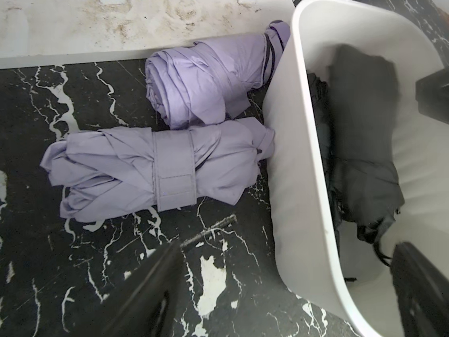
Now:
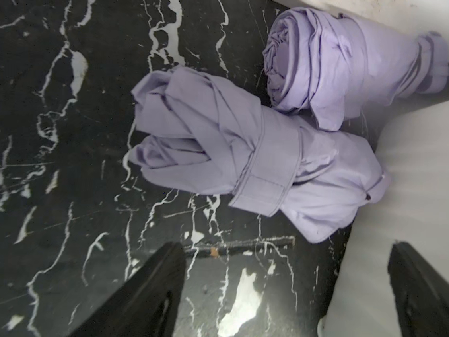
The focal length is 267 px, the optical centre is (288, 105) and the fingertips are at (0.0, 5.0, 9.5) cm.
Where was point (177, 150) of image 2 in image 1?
[92, 187]
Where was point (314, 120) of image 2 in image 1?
[202, 122]
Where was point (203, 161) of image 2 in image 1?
[116, 185]
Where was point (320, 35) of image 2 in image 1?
[173, 64]
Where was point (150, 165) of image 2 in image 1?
[77, 209]
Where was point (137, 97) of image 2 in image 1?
[45, 166]
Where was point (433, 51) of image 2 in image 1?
[278, 33]
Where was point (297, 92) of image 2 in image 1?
[176, 108]
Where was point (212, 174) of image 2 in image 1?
[128, 191]
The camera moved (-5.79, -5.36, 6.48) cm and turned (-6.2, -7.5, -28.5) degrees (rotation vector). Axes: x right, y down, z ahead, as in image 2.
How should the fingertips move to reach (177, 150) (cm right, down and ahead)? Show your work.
In image 1: (92, 187)
Lens distortion: small
Without the rotation = (92, 187) rotated by (6.2, 7.5, 28.5) degrees = (135, 67)
Parallax in y = 67 - 150 = -83 px
Pixels from centre = 67 - 105 = -38 px
Depth = (focal length * move down - pixels from centre * move ahead) / parallax = (267 * (-5.36) - (-38) * 6.48) / (-83) = (-1431.12 - (-246.24)) / (-83) = -1184.88 / (-83) = 14.3 cm
Right of the camera: about -5.9 cm
Down from the camera: about 2.2 cm
Offset = (right, down, depth) - fingertips = (-5.9, 2.2, 14.3) - (0.0, 5.0, 9.5) = (-5.9, -2.8, 4.8) cm
Between the fingers? no
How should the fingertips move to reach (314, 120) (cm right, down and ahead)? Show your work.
In image 1: (202, 122)
Lens distortion: small
Without the rotation = (202, 122) rotated by (6.2, 7.5, 28.5) degrees = (247, 61)
Parallax in x = 247 - 314 = -67 px
Pixels from centre = 247 - 288 = -41 px
Depth = (focal length * move right - pixels from centre * move ahead) / parallax = (267 * (-5.79) - (-41) * 6.48) / (-67) = (-1545.93 - (-265.68)) / (-67) = -1280.25 / (-67) = 19.1 cm
Right of the camera = (x - centre x) * depth / focal length = (314 - 288) * 19.1 / 267 = 1.9 cm
Down from the camera = (y - centre y) * depth / focal length = (120 - 105) * 19.1 / 267 = 1.1 cm
Offset = (right, down, depth) - fingertips = (1.9, 1.1, 19.1) - (0.0, 5.0, 9.5) = (1.9, -3.9, 9.6) cm
Between the fingers? no
